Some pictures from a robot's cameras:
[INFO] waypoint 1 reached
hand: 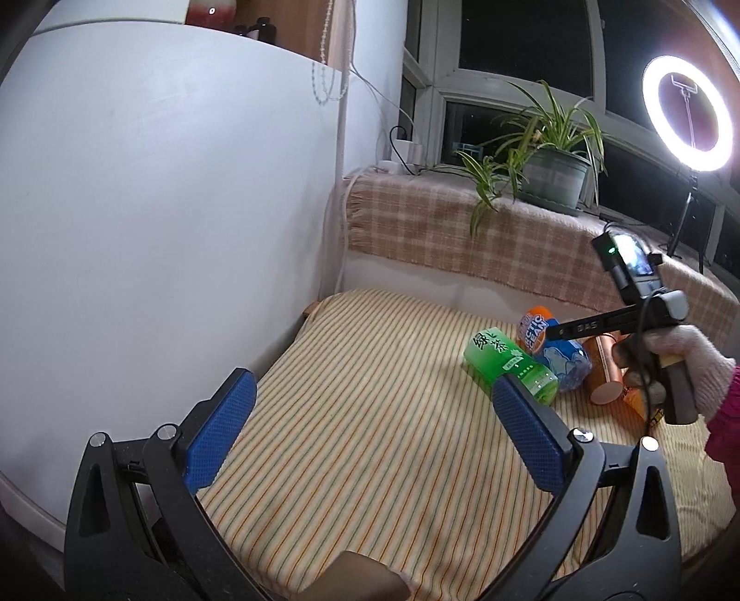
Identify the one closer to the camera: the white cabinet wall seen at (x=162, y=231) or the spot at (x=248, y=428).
white cabinet wall seen at (x=162, y=231)
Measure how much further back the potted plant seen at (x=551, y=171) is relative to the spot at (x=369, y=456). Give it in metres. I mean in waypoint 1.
0.174
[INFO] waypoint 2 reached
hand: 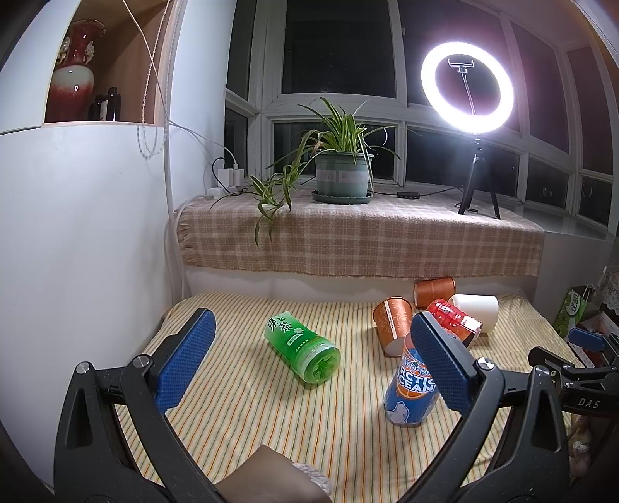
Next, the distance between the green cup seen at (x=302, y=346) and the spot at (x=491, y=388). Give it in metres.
0.267
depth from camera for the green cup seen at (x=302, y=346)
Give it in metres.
0.292
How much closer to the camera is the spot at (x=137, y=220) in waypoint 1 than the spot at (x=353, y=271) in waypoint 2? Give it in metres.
0.303
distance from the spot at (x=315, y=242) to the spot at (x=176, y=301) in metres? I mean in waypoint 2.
0.365
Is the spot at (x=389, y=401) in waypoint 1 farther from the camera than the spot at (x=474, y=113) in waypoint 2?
no
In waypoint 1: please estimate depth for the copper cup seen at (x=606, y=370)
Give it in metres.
0.264
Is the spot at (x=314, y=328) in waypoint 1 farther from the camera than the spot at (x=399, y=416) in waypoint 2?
yes
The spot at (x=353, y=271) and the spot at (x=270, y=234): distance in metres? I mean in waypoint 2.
0.182
